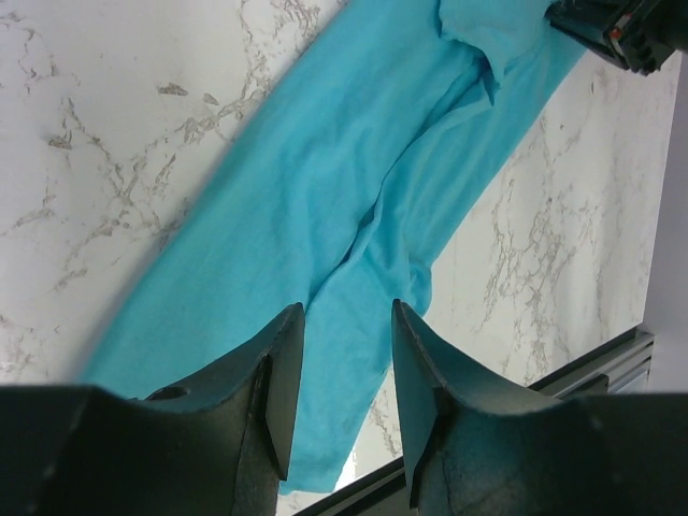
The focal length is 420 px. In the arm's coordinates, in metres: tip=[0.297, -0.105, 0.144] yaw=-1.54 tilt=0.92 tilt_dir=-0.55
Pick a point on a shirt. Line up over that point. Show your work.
Shirt: at (354, 182)
Where the gripper would land: (220, 265)
Gap right in the picture ≈ 0.101 m
Gap up in the picture ≈ 0.051 m
Picture right, in the arm's axes = (cos(yaw), sin(yaw)) = (cos(-1.54), sin(-1.54)) = (0.031, -1.000)
Picture up, in the arm's axes = (-sin(yaw), cos(yaw)) = (1.000, 0.031)
Move = gap right · picture right + gap up · picture up = 0.101 · (0.031, -1.000) + 0.051 · (1.000, 0.031) = (0.054, -0.099) m
New position = tip + move = (0.297, -0.105) + (0.054, -0.099) = (0.351, -0.204) m
Distance to move = √(0.054² + (-0.099)²) = 0.113 m
Lined up already (within 0.02 m)? 0.113 ≥ 0.02, so no
